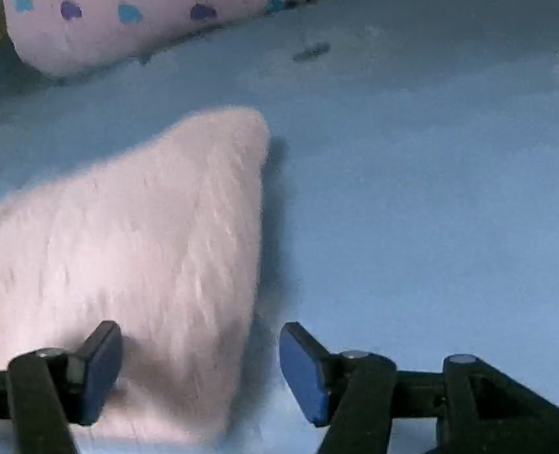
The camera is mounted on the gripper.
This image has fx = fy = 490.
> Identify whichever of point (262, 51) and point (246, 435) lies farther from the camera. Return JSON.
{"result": "point (262, 51)"}
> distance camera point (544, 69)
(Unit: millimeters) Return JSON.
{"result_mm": 339}
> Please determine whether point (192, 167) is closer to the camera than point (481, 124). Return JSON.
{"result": true}
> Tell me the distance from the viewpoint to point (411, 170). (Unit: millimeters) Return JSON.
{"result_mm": 298}
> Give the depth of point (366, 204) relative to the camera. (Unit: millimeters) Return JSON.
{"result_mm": 286}
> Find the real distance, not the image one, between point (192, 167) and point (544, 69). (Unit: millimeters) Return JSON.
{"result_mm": 293}
